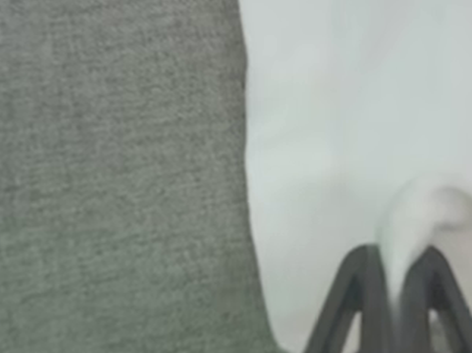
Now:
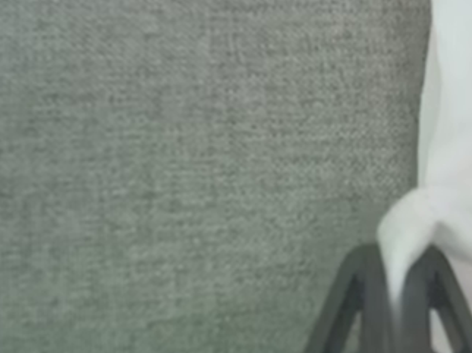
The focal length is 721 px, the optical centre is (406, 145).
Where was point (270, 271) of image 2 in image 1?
[125, 241]
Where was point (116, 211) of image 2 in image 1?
out of view
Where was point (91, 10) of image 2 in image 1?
out of view
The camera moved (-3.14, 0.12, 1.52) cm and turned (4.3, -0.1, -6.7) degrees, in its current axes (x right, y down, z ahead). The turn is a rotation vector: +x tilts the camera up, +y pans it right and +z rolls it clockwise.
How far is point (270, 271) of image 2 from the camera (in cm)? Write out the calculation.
Match in image 1: (125, 241)
Lens distortion: small
Corrected for the turn = (125, 241) rotated by (-4.3, 0.1, 6.7) degrees = (111, 263)
Shift in x = 111 - 270 = -159 px
Pixels from centre = 111 - 406 = -295 px
Depth = (focal length * move right - pixels from centre * move ahead) / shift = (721 * (-3.14) - (-295) * 1.52) / (-159) = (-2263.94 - (-448.4)) / (-159) = -1815.54 / (-159) = 11.4 cm
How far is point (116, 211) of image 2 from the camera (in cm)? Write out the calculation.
Match in image 1: out of view, so can't triangulate
Depth by eye ≈ 11.1 cm
